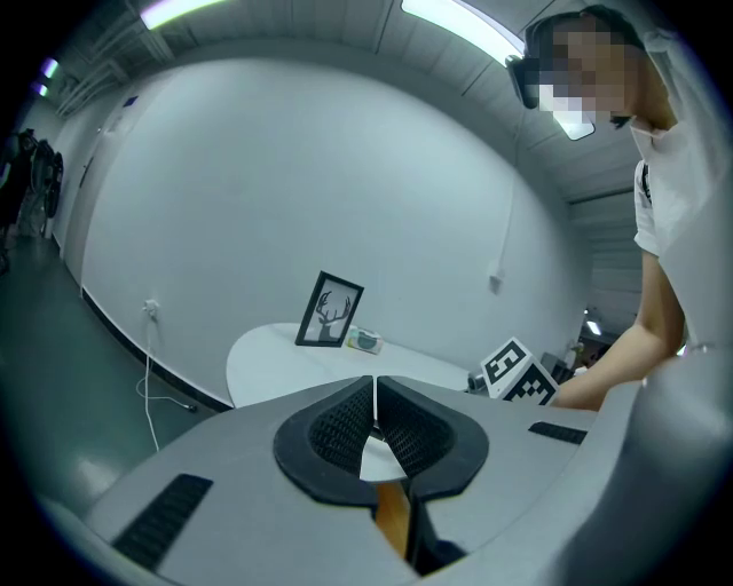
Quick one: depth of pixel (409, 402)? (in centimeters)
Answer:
7.6 centimeters
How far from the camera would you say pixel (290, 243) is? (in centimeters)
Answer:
69.3 centimeters
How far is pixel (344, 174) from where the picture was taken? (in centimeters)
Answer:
71.0 centimeters
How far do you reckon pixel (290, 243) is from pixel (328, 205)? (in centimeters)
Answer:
23.6 centimeters
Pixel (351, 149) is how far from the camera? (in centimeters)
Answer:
70.2 centimeters
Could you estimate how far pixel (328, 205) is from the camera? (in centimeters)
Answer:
71.0 centimeters
